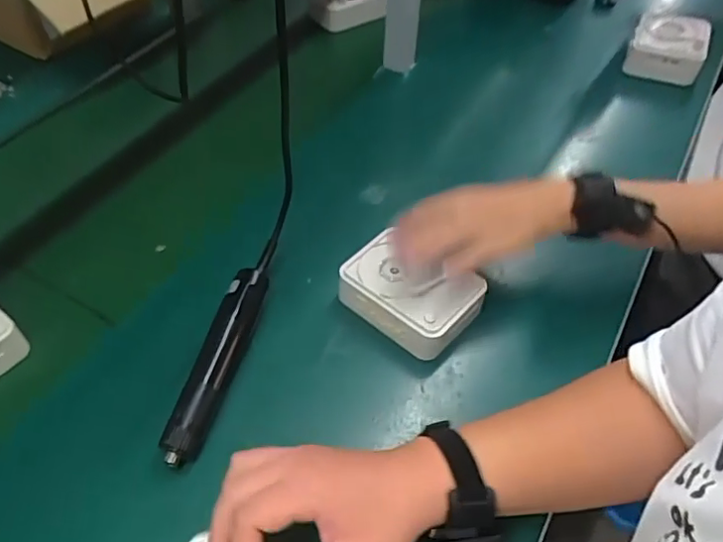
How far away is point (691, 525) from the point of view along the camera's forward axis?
0.989 feet

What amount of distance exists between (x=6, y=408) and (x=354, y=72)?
887 millimetres

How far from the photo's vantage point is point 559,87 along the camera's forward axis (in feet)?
3.60

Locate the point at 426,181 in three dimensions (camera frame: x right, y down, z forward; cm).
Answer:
(12.3, -17.2, 115.1)

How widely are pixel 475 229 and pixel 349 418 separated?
0.21m

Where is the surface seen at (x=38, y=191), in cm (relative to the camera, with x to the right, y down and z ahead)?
(-51.3, -12.6, 87.2)

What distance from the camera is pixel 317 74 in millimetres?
1124

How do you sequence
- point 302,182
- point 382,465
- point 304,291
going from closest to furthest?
point 382,465 → point 304,291 → point 302,182

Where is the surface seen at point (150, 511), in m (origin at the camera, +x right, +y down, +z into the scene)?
(-0.185, 0.211, 0.486)

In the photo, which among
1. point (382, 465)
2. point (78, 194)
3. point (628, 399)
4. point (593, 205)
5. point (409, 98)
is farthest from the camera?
point (409, 98)

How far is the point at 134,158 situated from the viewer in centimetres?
78.7

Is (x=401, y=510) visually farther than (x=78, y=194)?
No

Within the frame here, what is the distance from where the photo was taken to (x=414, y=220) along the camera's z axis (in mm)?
599

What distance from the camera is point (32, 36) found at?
0.93 m

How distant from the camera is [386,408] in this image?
54.9 cm

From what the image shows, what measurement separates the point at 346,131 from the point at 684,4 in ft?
2.19

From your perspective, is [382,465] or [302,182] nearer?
[382,465]

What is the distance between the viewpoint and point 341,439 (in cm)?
53.3

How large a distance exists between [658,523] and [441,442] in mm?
146

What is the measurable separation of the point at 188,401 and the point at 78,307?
218 millimetres

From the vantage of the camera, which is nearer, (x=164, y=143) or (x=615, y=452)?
(x=615, y=452)

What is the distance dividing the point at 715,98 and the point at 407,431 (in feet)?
2.29

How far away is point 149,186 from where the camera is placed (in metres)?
0.79
